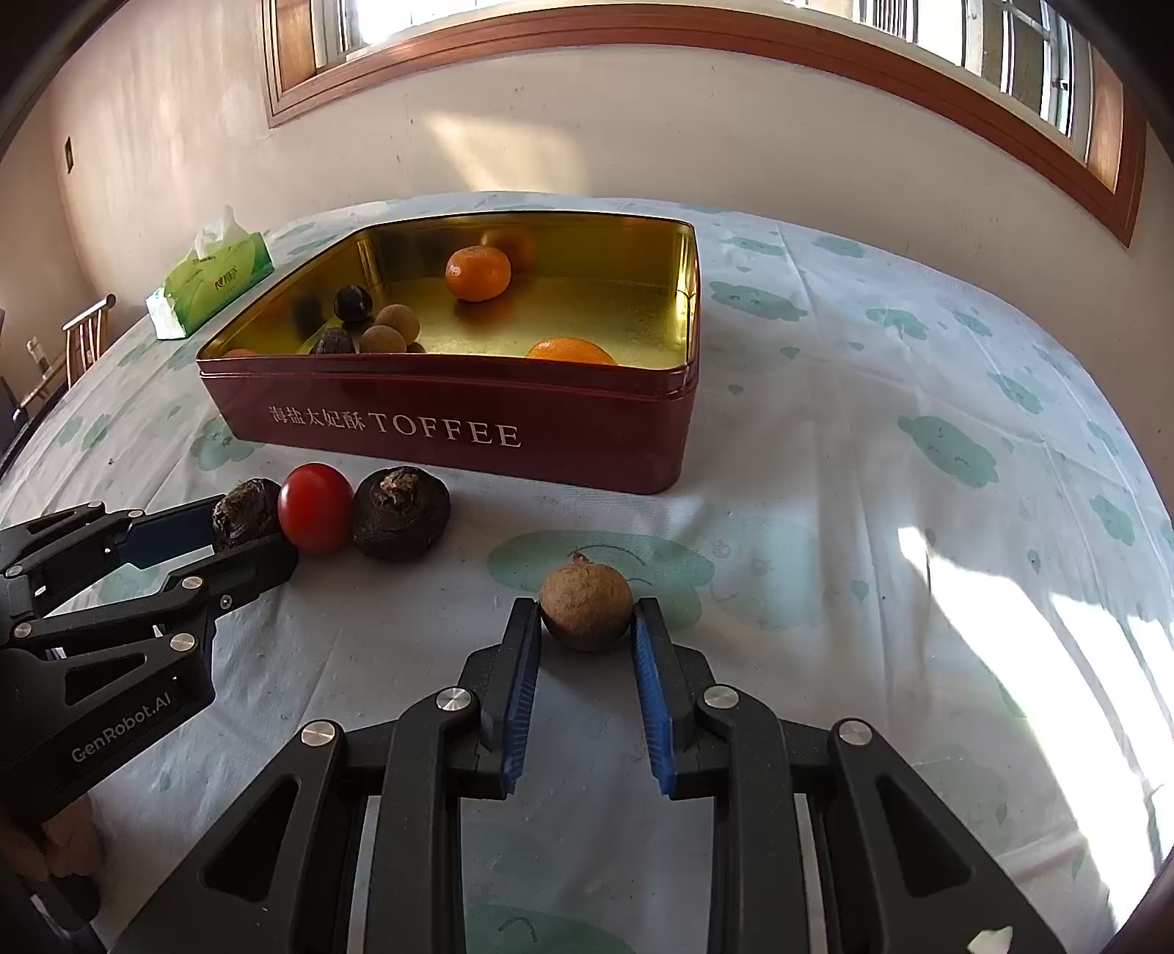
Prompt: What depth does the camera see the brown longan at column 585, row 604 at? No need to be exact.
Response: Depth: 0.11 m.

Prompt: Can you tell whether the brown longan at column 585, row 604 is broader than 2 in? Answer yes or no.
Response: No

